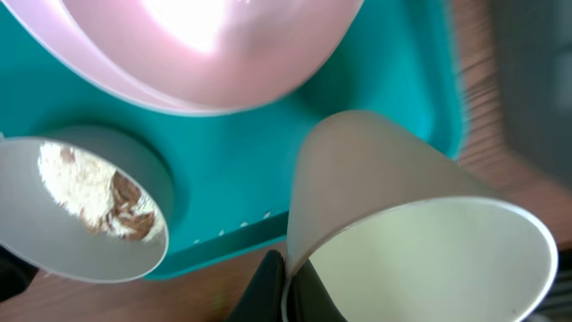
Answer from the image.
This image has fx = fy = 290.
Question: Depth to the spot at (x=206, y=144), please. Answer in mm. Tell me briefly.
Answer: I'd say 202 millimetres.

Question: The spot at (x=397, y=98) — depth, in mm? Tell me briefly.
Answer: Roughly 180 millimetres.

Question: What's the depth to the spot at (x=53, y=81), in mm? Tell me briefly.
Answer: The depth is 180 millimetres.

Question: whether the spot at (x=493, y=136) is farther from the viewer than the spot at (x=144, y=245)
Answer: Nope

